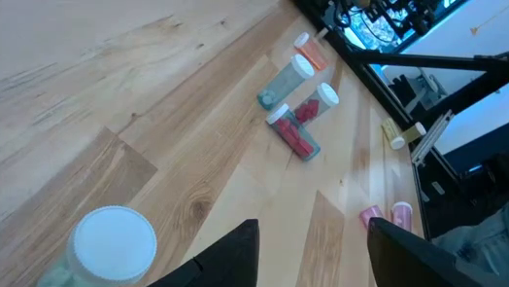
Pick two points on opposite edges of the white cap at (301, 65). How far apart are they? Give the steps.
True size ≈ 2.6 cm
Opposite edges: (292, 56), (312, 76)
Size in pixels = √((312 − 292)² + (76 − 56)²) = 28 px
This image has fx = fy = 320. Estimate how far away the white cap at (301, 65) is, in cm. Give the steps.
Distance from the camera = focal length × true size ÷ size in pixels = 320 × 2.6 ÷ 28 = 29.7 cm
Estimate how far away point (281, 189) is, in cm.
28.9
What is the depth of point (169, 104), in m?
0.24
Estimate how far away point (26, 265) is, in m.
0.13
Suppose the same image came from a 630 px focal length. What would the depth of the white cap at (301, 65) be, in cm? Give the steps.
Distance from the camera = focal length × true size ÷ size in pixels = 630 × 2.6 ÷ 28 = 58.5 cm
